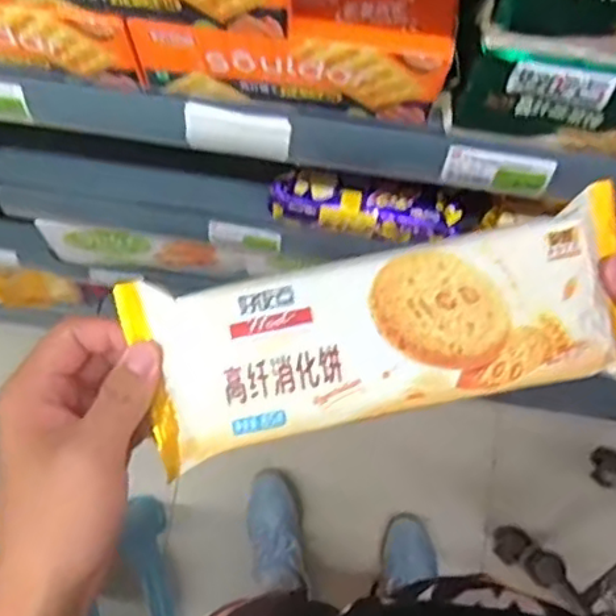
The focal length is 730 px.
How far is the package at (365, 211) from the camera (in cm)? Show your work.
Endpoints: (268, 194), (462, 223)
Actual size ≈ 19.9 cm
Size in pixels = √((462 - 268)² + (223 - 194)²) = 196 px
Distance from the camera = focal length × actual size / size in pixels = 730 × 19.9 / 196 = 74.1 cm
